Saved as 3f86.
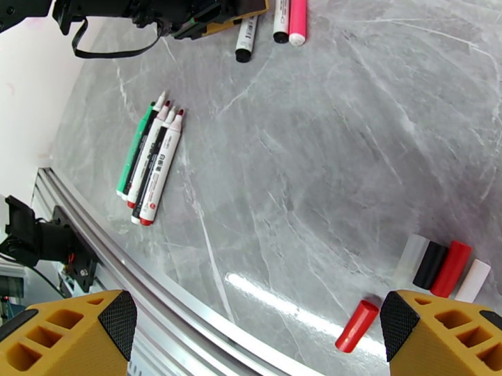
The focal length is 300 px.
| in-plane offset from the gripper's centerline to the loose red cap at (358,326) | Right 67 millimetres, down 90 millimetres |
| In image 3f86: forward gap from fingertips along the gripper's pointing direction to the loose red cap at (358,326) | 43 millimetres |
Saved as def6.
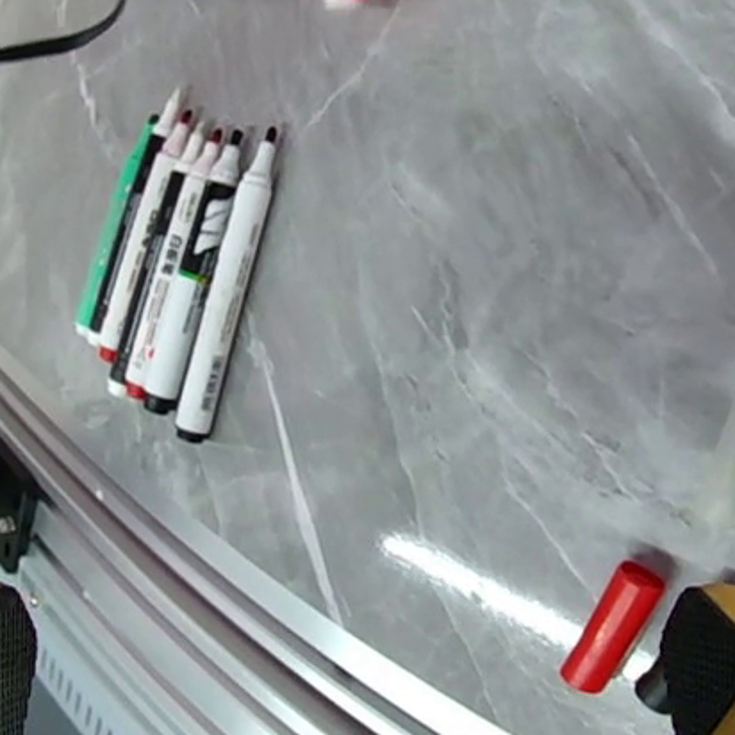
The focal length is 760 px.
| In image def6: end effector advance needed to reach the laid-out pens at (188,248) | 244 millimetres |
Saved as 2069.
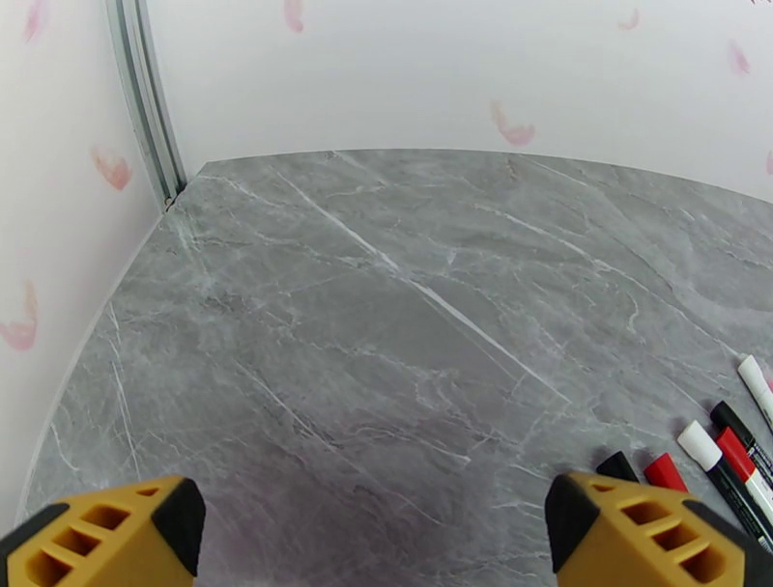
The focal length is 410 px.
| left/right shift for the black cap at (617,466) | Right 115 millimetres |
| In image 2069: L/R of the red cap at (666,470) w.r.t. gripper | Right |
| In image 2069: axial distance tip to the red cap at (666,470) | 36 millimetres |
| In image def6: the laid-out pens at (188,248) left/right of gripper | Left |
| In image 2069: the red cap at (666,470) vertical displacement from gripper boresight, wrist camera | Down 60 millimetres |
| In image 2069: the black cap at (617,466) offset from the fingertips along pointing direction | 46 millimetres |
